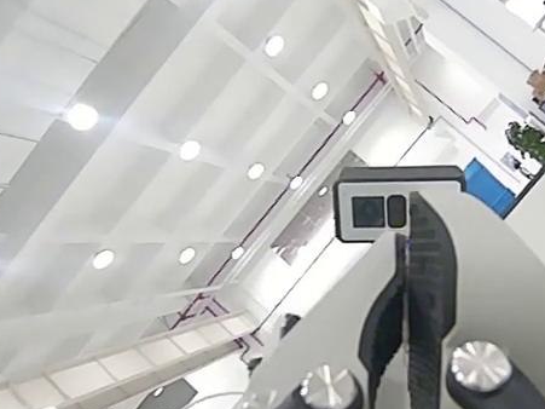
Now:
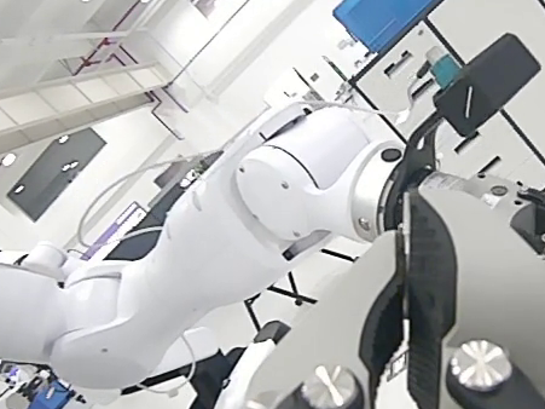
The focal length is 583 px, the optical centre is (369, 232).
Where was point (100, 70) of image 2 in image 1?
[195, 323]
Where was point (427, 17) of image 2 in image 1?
hidden
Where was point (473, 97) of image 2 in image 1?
hidden
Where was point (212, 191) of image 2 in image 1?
out of view
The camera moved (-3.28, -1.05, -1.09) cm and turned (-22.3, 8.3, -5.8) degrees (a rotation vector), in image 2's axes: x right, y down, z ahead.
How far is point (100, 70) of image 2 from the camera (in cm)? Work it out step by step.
Match in image 1: (195, 323)
Lens distortion: small
Without the rotation = (195, 323) rotated by (22.3, -8.3, 5.8) degrees = (95, 67)
Disparity in x = 95 − 100 = -5 px, too small to triangulate
Depth ≈ 736.0 cm
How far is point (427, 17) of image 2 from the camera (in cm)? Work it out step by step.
Match in image 1: hidden, so can't triangulate
Depth ≈ 216.3 cm
